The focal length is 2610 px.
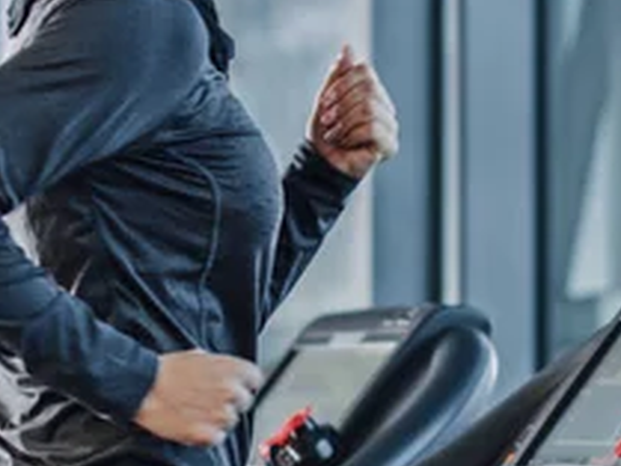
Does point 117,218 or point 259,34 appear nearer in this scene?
point 117,218

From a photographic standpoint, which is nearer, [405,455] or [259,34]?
[405,455]

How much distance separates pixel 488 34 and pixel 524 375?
1.78ft

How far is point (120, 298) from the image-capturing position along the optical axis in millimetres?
1904

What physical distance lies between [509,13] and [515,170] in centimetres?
25

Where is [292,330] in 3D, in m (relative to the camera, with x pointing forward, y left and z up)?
(4.83, 0.03, -0.18)

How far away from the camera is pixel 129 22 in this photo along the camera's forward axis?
1850mm

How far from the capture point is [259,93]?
5117 millimetres

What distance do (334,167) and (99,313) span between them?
415 millimetres

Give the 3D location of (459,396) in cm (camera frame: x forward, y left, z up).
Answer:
(318, -18, -20)

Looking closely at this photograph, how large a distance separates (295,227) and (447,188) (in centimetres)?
193

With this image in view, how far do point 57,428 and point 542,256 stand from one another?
229 cm

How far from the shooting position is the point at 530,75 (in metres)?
4.12

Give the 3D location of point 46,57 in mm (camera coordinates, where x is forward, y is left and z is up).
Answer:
(1813, 181, 121)

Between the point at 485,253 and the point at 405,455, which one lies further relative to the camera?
the point at 485,253

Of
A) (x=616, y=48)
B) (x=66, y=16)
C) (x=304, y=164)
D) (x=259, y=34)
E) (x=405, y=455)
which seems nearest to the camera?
(x=66, y=16)

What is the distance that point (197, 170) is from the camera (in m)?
1.91

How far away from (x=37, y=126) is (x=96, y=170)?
0.11 m

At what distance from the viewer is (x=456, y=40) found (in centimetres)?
411

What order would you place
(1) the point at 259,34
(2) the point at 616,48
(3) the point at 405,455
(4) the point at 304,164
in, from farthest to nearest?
1. (1) the point at 259,34
2. (2) the point at 616,48
3. (3) the point at 405,455
4. (4) the point at 304,164

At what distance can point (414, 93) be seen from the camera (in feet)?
13.6

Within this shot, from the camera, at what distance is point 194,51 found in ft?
6.19

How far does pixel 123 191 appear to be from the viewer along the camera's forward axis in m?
1.90
